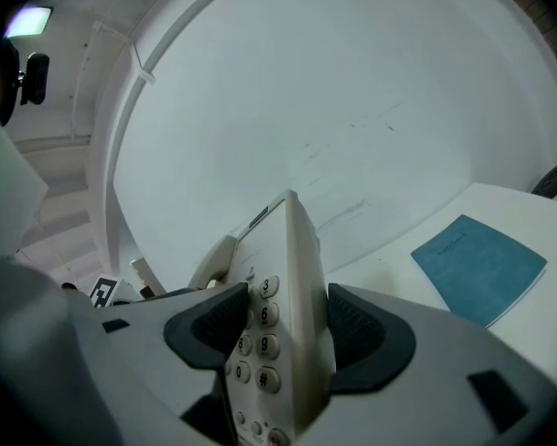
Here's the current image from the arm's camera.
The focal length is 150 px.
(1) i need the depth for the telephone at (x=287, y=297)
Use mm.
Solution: ~82 mm
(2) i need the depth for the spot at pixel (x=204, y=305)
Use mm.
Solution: ~63 mm
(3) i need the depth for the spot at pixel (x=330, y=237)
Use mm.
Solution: ~400 mm
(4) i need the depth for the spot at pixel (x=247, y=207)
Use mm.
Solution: ~467 mm
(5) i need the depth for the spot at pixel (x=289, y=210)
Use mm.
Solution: ~120 mm
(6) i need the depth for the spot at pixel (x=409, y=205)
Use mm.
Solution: ~297 mm
